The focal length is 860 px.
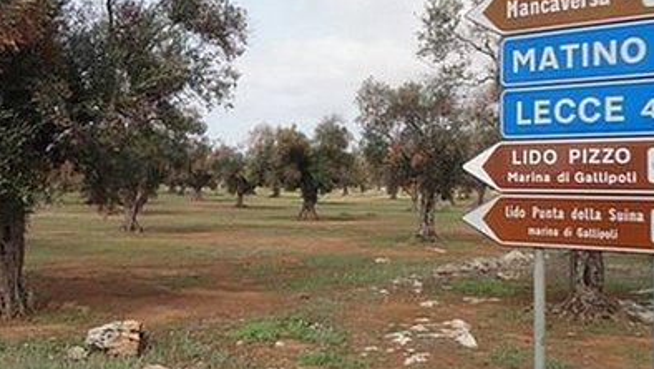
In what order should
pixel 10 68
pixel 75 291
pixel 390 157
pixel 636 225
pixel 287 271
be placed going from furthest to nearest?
pixel 390 157 > pixel 287 271 > pixel 75 291 > pixel 10 68 > pixel 636 225

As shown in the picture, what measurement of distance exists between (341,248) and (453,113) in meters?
8.42

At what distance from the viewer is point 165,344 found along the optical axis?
15495 mm

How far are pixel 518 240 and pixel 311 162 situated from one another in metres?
58.4

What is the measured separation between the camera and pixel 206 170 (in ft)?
260

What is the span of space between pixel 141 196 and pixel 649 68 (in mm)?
48801

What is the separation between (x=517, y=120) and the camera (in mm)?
6883

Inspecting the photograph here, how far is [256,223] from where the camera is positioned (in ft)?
191

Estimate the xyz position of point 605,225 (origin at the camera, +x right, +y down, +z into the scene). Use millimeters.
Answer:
(1995, 289, 6354)

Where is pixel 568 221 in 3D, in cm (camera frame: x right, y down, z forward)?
(180, 28, 658)

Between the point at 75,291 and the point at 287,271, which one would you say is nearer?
the point at 75,291

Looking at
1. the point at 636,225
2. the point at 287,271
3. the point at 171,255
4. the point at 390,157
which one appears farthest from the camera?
the point at 390,157

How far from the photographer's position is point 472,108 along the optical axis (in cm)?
2280

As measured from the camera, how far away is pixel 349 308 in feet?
64.8

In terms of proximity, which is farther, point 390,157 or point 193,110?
point 390,157

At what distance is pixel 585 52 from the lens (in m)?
6.41

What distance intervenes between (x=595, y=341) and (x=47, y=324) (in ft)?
36.1

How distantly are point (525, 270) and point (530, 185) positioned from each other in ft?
75.7

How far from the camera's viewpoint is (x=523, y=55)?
681 cm

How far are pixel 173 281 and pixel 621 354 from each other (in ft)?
46.5

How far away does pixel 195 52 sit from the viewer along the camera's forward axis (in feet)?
69.6

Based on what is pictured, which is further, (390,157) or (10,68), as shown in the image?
(390,157)

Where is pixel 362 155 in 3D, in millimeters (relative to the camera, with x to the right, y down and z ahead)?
(1961, -1614, 47921)
